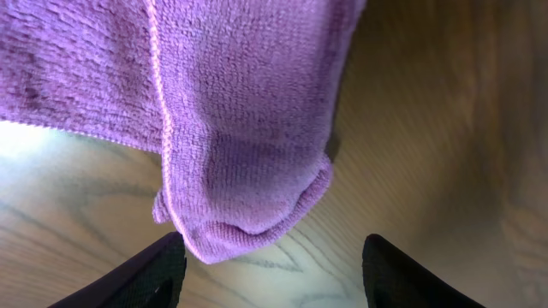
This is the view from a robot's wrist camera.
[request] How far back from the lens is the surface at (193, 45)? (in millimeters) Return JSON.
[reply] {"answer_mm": 119}
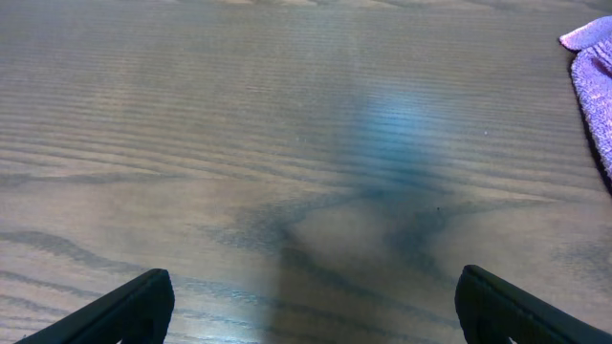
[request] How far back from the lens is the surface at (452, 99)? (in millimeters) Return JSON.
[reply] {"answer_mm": 237}
